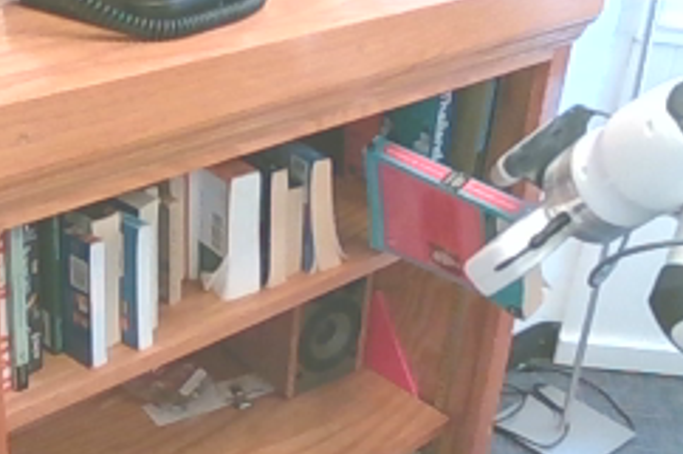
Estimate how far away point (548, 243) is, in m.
0.937
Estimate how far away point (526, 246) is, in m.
0.913
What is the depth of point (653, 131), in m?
0.806
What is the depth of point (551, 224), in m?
0.923
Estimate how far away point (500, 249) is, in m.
0.937
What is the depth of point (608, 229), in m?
0.907
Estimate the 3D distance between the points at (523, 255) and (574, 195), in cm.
6.5
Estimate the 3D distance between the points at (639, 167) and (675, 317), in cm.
11.9
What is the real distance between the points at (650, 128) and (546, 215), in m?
0.153
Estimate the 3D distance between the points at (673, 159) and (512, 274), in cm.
18.1
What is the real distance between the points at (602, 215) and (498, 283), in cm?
10.8
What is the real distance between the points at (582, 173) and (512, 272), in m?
0.103
